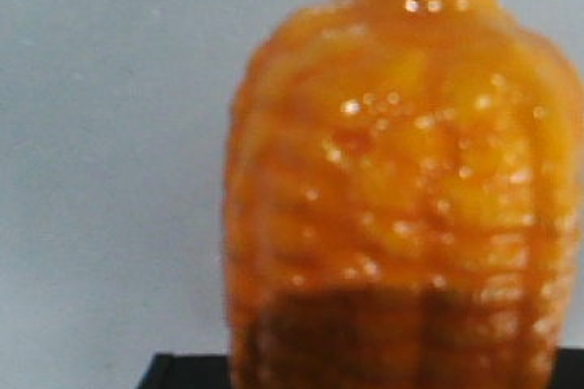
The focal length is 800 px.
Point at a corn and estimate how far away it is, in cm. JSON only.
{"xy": [406, 141], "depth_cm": 7.5}
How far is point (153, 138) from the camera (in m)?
0.131
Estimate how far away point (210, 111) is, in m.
0.129
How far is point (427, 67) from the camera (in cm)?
7.6
